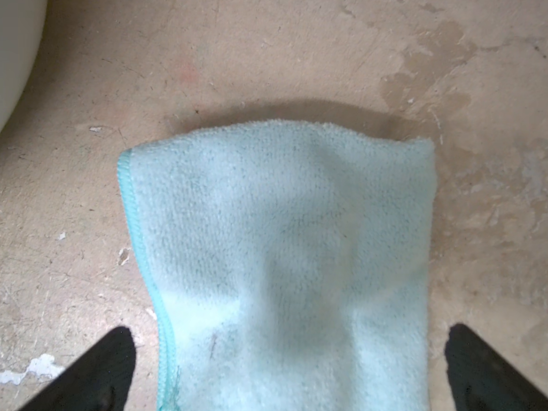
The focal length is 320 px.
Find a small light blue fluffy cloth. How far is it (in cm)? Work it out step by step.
Location: (280, 216)
Endpoints: (145, 283), (426, 283)
Size in pixels = 426 − 145 = 281 px
Actual size ≈ 13.5 cm
Depth = focal length × actual size / size in pixels = 320 × 13.5 / 281 = 15.4 cm
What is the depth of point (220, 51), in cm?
18.6
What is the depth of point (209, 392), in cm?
14.7
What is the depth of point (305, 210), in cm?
14.4
